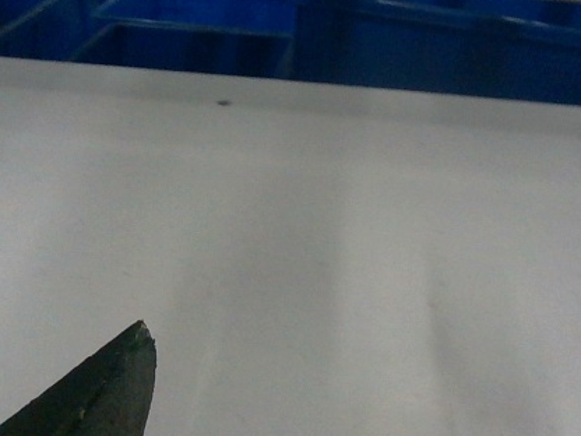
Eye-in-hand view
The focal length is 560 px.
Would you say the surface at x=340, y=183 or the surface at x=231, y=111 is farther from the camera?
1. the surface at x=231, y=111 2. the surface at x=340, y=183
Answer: 1
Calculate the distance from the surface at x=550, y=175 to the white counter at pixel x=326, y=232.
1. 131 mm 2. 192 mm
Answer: 1
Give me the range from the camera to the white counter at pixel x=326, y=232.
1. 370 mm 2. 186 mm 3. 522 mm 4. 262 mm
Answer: 4
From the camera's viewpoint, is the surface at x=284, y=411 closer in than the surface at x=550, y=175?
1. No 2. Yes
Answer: 2
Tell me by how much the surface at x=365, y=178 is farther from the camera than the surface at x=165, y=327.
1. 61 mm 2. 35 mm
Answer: 1
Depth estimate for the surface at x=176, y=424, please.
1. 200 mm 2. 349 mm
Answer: 1
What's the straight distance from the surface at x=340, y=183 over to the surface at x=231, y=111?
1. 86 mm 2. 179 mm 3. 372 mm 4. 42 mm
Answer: 1
